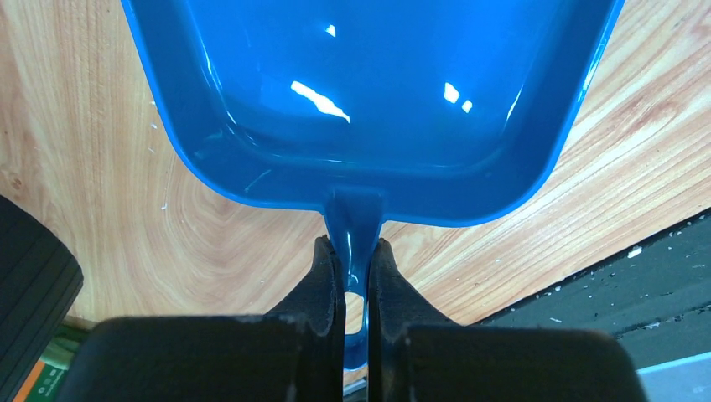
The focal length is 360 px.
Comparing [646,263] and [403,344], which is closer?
[403,344]

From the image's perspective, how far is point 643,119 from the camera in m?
0.12

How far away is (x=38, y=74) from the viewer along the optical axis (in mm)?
134

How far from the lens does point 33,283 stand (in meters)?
0.20

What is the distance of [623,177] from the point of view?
13.9cm

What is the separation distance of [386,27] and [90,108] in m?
0.12

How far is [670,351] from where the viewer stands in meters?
0.22

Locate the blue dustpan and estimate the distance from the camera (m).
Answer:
(369, 100), 0.124 m

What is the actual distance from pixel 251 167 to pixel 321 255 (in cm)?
4.3

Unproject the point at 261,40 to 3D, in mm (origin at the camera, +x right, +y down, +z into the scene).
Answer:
(-32, -52, 115)

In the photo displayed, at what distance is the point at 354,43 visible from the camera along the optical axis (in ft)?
0.37

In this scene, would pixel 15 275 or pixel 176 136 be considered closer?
pixel 176 136

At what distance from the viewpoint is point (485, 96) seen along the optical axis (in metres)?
0.12

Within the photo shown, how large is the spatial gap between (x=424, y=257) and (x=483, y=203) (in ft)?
0.26

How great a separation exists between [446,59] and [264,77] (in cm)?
6.0

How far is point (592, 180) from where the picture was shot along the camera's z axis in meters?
0.14

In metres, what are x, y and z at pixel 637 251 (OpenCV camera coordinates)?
(0.129, 0.022, 0.167)

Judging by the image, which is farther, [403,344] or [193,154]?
[193,154]
